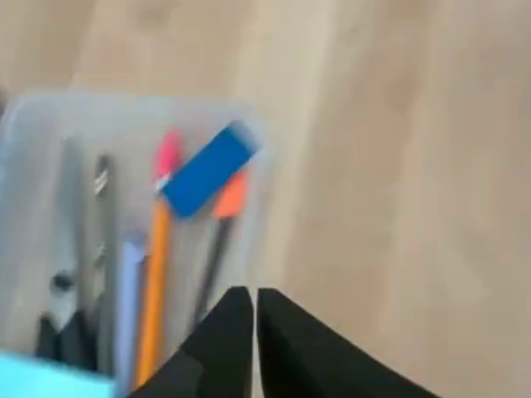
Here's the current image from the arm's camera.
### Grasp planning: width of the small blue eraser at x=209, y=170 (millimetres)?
19 mm

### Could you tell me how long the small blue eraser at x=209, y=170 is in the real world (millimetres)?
51 mm

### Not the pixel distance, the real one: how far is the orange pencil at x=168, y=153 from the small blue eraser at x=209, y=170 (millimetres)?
26 mm

